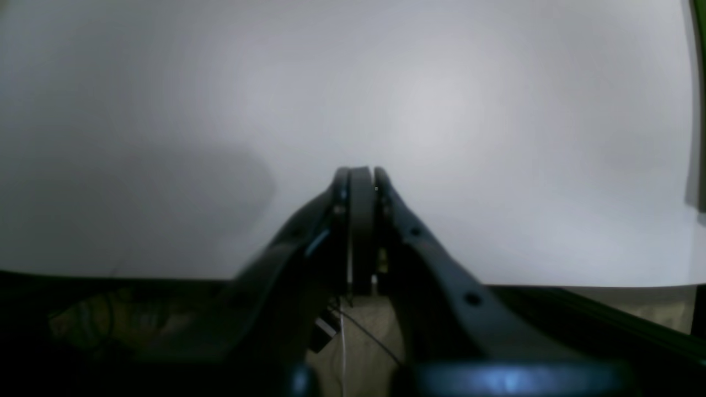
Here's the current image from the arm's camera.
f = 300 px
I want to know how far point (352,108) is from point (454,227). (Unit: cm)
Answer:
8.2 cm.
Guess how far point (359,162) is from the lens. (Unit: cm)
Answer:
15.6 cm.
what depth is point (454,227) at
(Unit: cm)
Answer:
15.7 cm.
